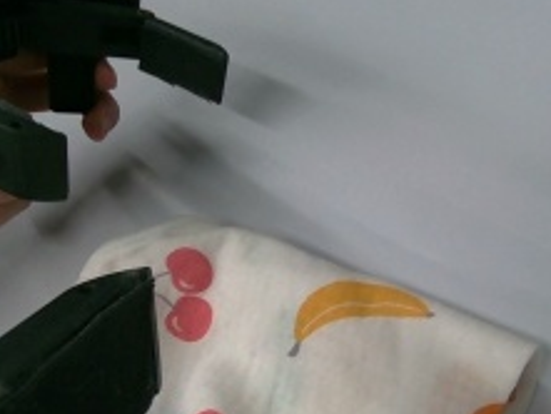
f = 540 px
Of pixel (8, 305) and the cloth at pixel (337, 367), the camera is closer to the cloth at pixel (337, 367).
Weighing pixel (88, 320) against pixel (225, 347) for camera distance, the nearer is pixel (88, 320).
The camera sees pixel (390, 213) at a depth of 19.3 cm.
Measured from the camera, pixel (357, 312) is 15.7 cm away.
